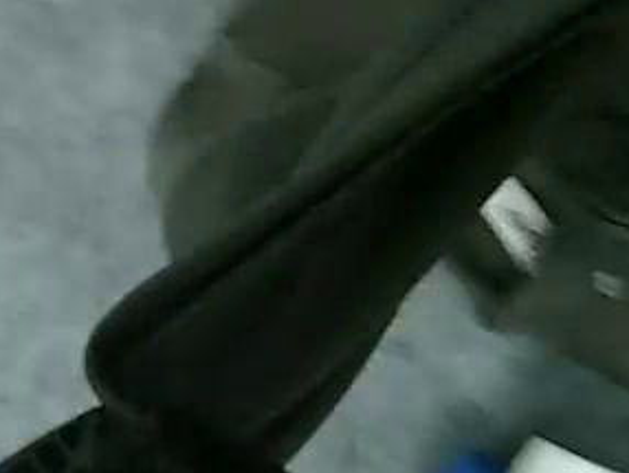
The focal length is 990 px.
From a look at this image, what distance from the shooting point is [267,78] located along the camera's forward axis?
0.253 metres

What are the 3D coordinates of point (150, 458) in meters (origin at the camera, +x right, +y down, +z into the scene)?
(-0.021, 0.028, 0.123)

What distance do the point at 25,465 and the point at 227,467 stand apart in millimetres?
24

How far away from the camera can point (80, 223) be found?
0.308 metres

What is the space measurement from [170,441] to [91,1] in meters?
0.209

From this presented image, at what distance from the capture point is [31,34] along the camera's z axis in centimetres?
31.2

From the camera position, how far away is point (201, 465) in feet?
0.380

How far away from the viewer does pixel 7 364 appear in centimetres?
32.8

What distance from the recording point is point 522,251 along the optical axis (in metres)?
0.223

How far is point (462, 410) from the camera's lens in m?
0.257

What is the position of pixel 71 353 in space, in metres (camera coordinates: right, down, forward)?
(-0.079, 0.038, 0.315)

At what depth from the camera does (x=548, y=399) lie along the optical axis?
24.7 centimetres

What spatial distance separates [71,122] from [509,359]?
15.1 cm

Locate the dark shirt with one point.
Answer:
(546, 108)
